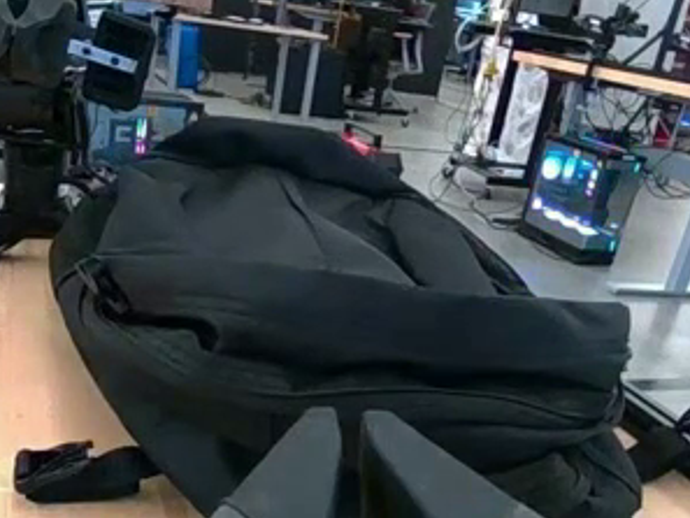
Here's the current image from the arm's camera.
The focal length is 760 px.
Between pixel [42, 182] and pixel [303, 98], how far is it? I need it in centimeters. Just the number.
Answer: 436.3
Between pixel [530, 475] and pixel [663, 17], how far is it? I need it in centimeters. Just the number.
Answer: 391.1
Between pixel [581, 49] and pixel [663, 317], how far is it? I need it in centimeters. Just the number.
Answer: 134.6
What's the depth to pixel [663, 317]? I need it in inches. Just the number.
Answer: 122.7
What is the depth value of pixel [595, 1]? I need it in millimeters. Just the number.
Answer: 3782
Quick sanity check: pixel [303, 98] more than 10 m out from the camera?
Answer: No.
